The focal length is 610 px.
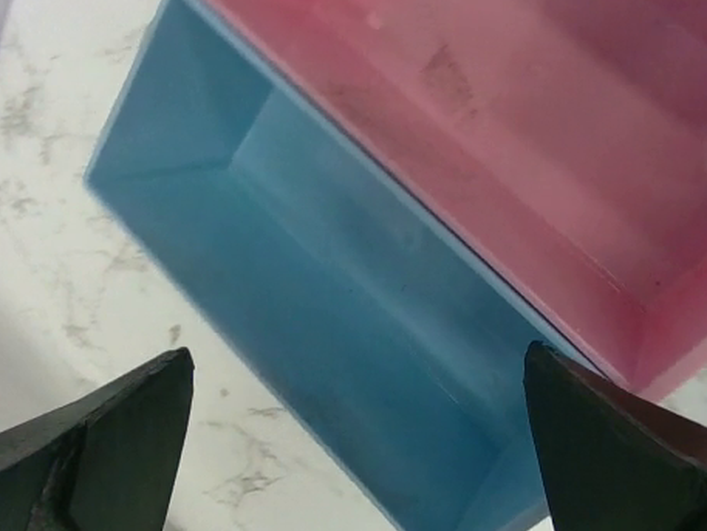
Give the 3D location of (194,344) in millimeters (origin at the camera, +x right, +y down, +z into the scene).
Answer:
(-76, 38, 289)

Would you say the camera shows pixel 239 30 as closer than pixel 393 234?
Yes

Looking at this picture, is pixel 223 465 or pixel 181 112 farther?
pixel 223 465

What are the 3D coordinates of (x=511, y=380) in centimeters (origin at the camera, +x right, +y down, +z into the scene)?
(5.5, 4.0, 21.0)

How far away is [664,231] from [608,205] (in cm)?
1.8

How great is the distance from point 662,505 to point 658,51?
0.458 ft

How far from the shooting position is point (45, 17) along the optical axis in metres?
0.302

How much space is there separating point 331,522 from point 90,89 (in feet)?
0.765

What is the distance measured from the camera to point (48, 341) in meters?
0.341

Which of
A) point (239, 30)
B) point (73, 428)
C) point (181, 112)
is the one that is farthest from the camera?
point (181, 112)

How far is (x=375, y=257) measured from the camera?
0.228 metres

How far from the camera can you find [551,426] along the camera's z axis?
0.127 metres

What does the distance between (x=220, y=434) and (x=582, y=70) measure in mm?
221

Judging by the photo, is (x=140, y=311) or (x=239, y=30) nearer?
(x=239, y=30)

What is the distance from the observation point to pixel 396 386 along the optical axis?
0.692 feet

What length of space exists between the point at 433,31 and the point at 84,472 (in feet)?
0.550

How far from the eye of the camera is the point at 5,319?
356 millimetres

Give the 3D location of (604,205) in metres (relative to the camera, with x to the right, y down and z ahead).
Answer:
(0.077, -0.018, 0.185)

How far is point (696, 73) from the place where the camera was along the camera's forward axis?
0.553 feet

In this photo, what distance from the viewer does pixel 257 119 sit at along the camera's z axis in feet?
0.799

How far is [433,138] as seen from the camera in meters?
0.190

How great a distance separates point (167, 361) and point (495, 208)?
3.89 inches

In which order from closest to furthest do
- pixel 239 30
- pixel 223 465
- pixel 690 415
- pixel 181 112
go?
pixel 239 30 → pixel 690 415 → pixel 181 112 → pixel 223 465
